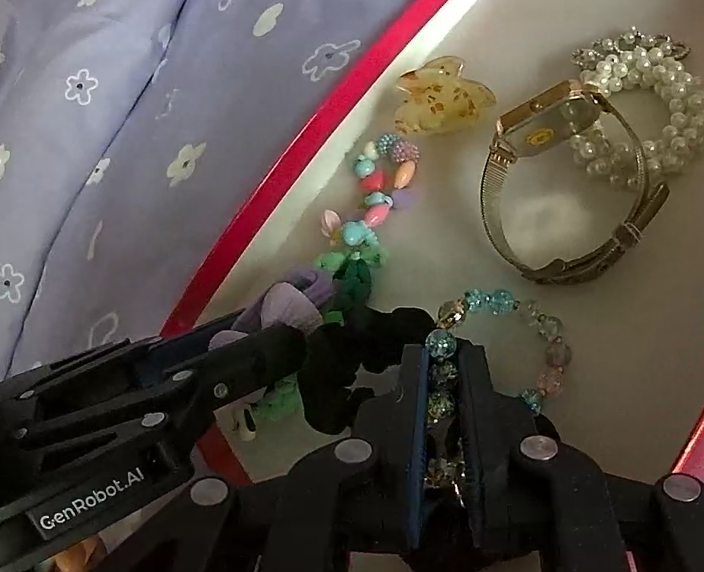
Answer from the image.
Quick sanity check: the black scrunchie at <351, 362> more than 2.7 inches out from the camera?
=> Yes.
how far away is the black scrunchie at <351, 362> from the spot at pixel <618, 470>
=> 3.4 inches.
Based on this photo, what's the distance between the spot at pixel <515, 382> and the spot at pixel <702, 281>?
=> 2.4 inches.
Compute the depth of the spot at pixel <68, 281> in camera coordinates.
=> 16.2 inches.
